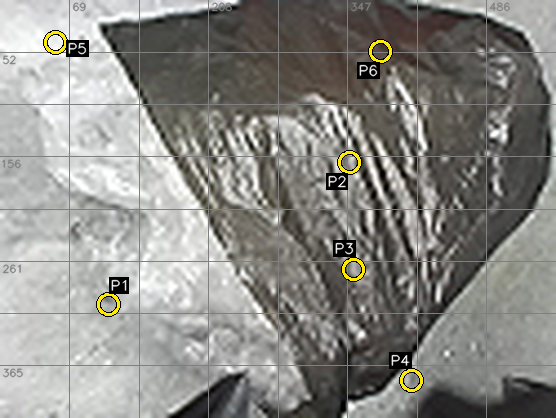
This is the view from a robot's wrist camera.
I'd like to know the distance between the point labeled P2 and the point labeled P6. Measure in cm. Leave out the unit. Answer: 8.6
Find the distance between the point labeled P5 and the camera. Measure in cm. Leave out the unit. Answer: 36.1
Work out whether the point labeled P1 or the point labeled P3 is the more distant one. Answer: point labeled P1
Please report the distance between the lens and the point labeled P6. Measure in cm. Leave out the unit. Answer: 25.6
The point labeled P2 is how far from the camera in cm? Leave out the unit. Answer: 22.5
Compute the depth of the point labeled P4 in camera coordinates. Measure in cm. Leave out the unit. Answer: 47.6
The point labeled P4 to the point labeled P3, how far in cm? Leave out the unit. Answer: 32.9
